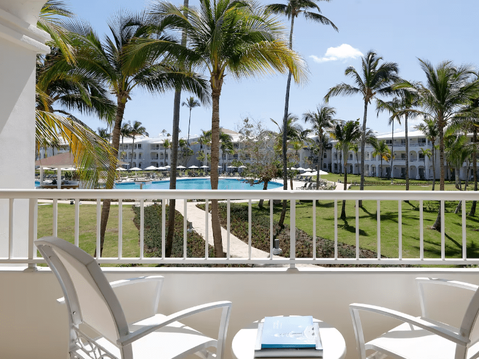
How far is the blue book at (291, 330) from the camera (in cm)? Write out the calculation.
Endpoints: (261, 333), (314, 332)
Actual span ~ 27.7 cm
Apparent span = sqrt((314 - 261)**2 + (333 - 332)**2) = 53 px
Focal length ~ 370 px
Distance = focal length * actual span / apparent span = 370 * 27.7 / 53 = 193.4 cm
